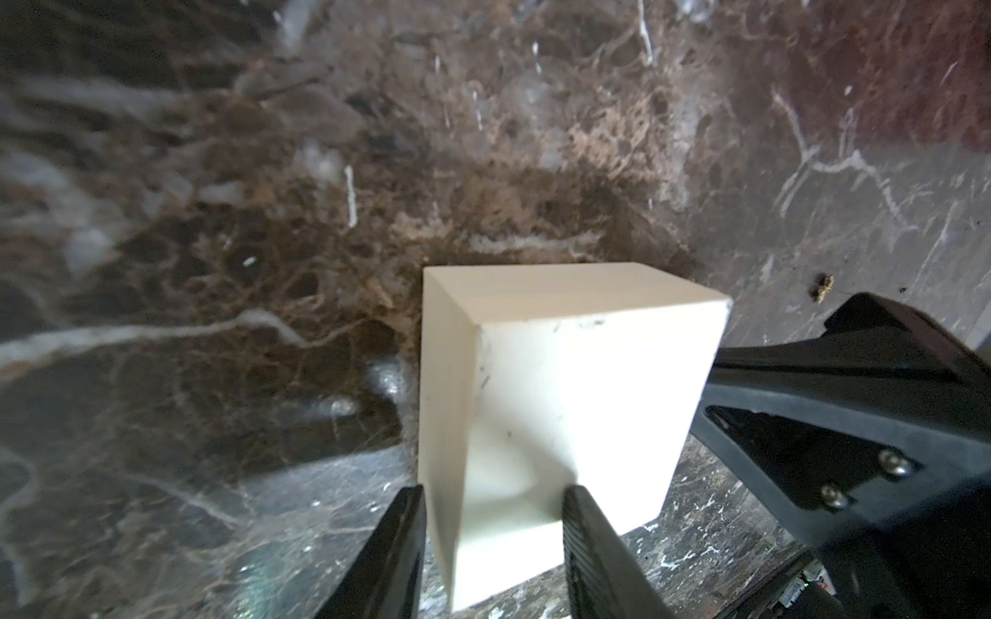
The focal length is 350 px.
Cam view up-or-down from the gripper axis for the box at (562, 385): up
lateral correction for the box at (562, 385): right
